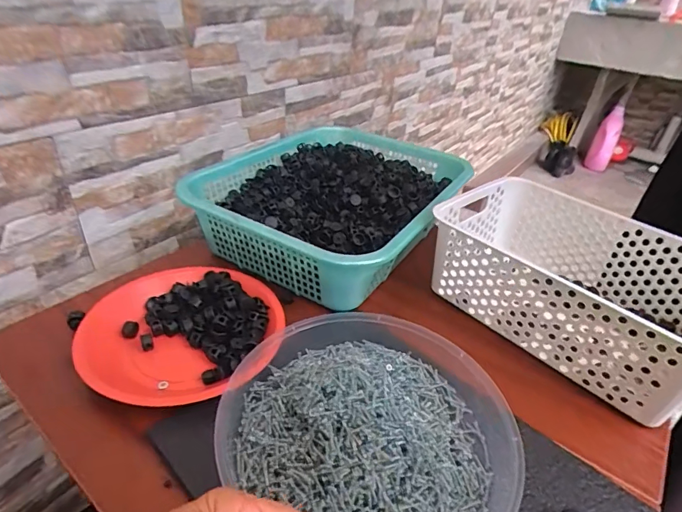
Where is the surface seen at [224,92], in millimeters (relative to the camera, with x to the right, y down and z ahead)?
(-183, -257, 661)

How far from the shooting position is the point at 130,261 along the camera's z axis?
64.5 cm

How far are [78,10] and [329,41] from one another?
0.48m

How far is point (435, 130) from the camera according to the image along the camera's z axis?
4.559 ft

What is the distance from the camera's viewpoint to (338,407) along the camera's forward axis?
1.085 feet

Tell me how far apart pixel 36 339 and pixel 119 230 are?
0.721 ft

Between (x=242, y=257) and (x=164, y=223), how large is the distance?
0.21 metres

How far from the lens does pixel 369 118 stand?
41.32 inches

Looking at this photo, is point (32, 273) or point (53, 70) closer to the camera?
point (53, 70)

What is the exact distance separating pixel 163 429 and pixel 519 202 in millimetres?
520

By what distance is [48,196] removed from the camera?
1.674 ft

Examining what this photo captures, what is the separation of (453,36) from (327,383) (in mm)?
1196

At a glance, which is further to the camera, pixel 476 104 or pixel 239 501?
pixel 476 104

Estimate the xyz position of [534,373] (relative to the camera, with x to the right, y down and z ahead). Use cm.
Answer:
(21.2, 12.9, 46.1)

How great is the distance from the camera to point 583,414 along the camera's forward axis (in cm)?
42.0

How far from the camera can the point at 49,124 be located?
0.48 meters

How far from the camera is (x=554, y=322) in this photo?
42.5 cm

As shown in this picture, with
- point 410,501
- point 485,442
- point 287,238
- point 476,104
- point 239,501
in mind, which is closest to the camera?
point 239,501

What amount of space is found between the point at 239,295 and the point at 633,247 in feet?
1.55

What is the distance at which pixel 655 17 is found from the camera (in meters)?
1.88

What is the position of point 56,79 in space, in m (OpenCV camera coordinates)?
(-0.313, -0.194, 0.464)

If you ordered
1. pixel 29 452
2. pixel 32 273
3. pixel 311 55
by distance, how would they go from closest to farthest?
pixel 32 273 < pixel 29 452 < pixel 311 55

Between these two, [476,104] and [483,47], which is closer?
[483,47]
